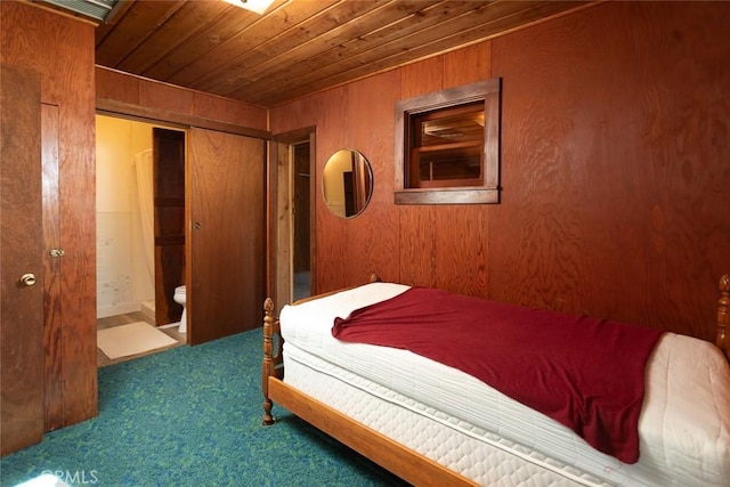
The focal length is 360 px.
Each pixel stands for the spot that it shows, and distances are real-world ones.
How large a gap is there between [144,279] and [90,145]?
261cm

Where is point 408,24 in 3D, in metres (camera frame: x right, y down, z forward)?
(0.26, -1.30, 2.15)

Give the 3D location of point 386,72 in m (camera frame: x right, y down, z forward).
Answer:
(0.17, -1.35, 2.85)

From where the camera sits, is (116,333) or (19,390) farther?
(116,333)

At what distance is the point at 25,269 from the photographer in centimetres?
185

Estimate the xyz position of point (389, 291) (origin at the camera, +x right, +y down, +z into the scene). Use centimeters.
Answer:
(17, 33, 253)

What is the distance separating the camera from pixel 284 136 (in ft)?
12.3

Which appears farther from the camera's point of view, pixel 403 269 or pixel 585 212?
pixel 403 269

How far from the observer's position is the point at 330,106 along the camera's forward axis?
3.29 metres

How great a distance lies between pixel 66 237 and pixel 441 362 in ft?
7.19

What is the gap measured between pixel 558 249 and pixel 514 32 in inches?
52.5

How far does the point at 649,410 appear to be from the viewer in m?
1.07

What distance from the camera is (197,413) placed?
2.23 m

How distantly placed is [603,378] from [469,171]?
162 cm

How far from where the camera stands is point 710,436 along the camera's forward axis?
940 millimetres

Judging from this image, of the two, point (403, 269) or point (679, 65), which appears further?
point (403, 269)

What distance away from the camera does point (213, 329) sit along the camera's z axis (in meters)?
3.48

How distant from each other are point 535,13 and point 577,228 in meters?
1.23

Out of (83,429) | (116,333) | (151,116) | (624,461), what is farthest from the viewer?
(116,333)

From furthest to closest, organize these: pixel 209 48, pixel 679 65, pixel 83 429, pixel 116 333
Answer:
pixel 116 333, pixel 209 48, pixel 83 429, pixel 679 65

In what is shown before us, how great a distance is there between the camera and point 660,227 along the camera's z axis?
1.82m

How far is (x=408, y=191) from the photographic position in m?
2.74

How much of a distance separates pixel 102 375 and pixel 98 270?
1.74 metres
